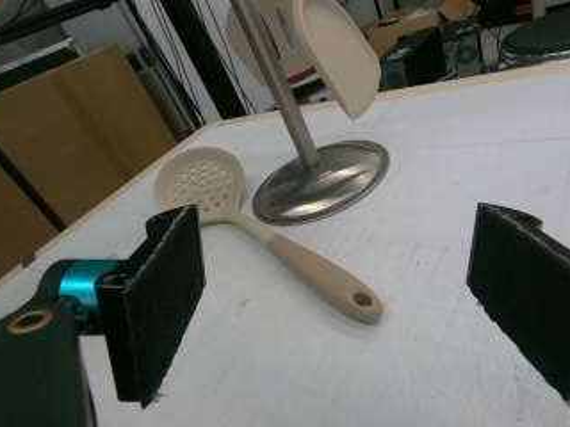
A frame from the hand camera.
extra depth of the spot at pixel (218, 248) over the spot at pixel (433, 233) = 10.5 centimetres
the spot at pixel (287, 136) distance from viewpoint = 53.9 centimetres
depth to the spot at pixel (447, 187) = 29.8 centimetres
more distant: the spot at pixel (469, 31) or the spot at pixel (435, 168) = The spot at pixel (469, 31)
